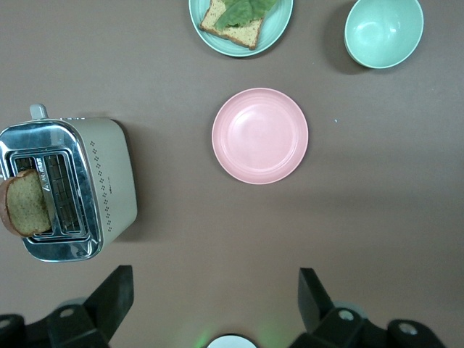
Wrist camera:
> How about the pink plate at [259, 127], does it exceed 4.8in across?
Yes.
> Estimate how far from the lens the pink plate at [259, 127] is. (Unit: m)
0.60m or so.
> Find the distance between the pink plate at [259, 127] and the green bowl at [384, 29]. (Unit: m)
Somewhere around 0.30m.
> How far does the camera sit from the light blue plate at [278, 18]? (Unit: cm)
54cm.
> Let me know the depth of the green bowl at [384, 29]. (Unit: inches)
Maybe 21in.
